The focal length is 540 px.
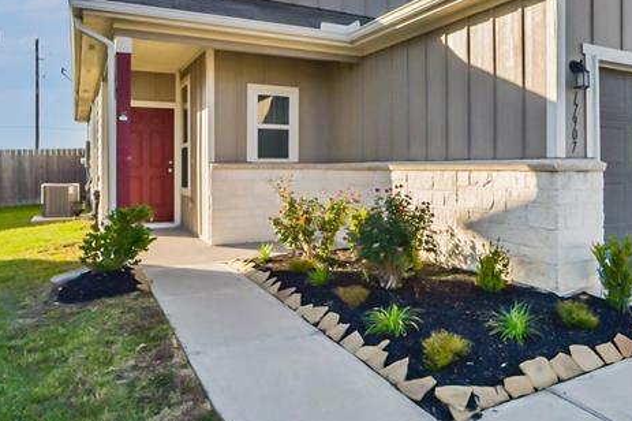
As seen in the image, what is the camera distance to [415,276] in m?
5.64

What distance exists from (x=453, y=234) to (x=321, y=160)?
143 inches

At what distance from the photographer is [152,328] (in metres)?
4.87

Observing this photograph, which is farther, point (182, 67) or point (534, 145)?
point (182, 67)

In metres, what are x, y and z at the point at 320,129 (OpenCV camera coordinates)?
(0.15, -1.38, 9.10)

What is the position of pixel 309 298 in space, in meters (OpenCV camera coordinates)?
(0.00, 0.78, 5.30)

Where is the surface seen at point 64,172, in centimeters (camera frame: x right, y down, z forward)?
(-725, -131, 1848)

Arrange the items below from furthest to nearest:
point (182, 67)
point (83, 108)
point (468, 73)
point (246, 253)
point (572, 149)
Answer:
1. point (83, 108)
2. point (182, 67)
3. point (246, 253)
4. point (468, 73)
5. point (572, 149)

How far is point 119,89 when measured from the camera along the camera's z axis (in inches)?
274

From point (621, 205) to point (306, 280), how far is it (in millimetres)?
3371

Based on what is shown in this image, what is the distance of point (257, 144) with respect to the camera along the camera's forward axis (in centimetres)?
874

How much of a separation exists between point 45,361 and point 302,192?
4.62 metres

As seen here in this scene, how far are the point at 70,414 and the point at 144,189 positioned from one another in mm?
8375

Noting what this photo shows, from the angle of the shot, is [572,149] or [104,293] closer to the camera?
[572,149]

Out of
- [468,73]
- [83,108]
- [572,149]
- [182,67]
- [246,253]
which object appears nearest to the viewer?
[572,149]

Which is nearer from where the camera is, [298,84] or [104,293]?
[104,293]

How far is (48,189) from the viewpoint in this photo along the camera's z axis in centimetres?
1403

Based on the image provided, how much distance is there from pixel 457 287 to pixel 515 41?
8.20 ft

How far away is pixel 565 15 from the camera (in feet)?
14.9

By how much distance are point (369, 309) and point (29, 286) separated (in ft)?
12.6

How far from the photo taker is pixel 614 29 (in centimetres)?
485

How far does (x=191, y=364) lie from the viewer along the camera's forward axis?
161 inches

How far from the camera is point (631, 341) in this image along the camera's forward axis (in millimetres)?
3809
